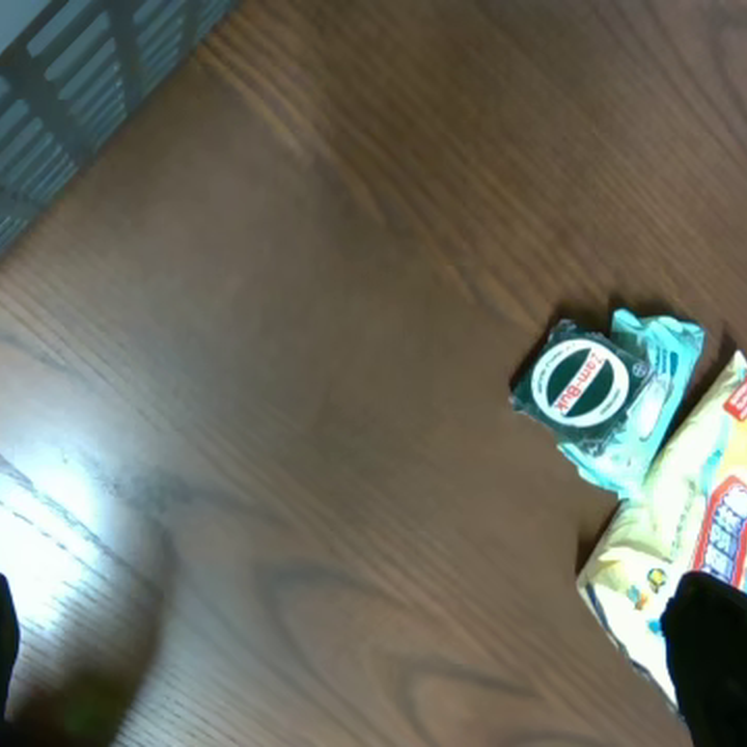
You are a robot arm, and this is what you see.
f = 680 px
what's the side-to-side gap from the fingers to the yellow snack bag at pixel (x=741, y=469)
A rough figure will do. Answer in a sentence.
Compared with the fingertips, the yellow snack bag at pixel (x=741, y=469) sits off to the side by 0.27 meters right.
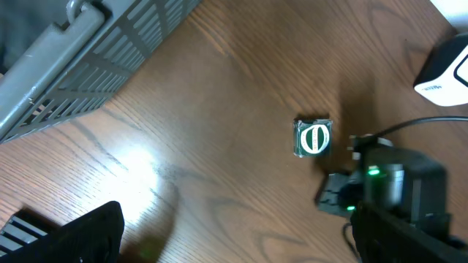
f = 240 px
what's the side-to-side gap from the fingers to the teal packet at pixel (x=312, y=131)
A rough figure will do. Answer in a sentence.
Compared with the fingertips, the teal packet at pixel (x=312, y=131) sits off to the side by 0.13 meters right.
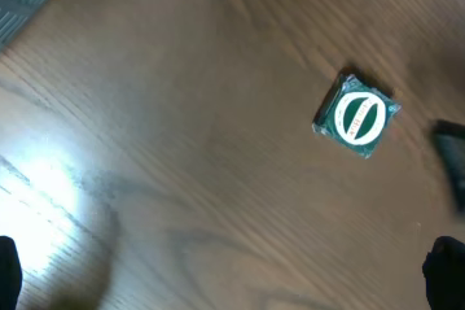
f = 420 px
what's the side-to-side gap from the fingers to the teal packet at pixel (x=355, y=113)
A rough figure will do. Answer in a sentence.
Compared with the fingertips, the teal packet at pixel (x=355, y=113) sits off to the side by 0.13 meters right.
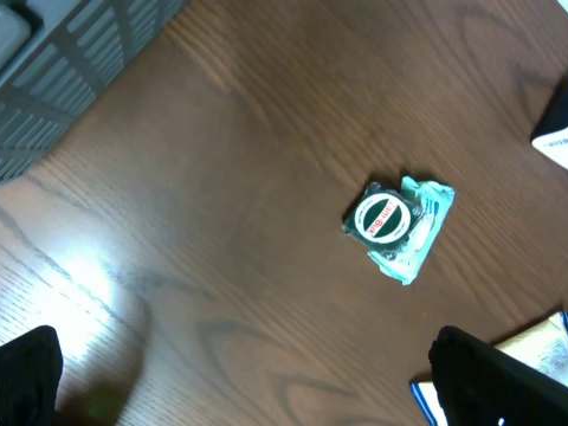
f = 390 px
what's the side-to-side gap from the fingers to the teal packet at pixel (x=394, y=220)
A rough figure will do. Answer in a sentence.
Compared with the fingertips, the teal packet at pixel (x=394, y=220) sits off to the side by 0.16 meters right.
